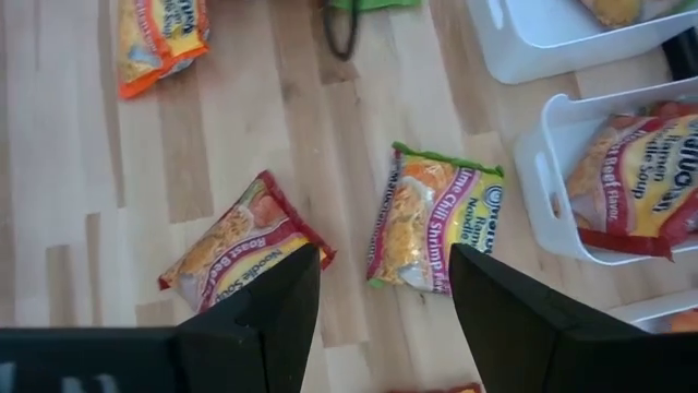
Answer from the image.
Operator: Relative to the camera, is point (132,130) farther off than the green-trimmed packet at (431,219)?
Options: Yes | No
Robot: Yes
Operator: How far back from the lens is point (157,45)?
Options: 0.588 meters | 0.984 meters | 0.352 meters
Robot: 0.352 meters
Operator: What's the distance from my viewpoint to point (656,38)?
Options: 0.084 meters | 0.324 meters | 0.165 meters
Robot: 0.324 meters
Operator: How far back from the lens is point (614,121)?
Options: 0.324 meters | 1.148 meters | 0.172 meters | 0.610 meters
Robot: 0.324 meters
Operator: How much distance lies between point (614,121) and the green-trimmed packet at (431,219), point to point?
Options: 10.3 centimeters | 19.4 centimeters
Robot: 19.4 centimeters
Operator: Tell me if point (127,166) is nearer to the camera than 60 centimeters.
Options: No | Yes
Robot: Yes
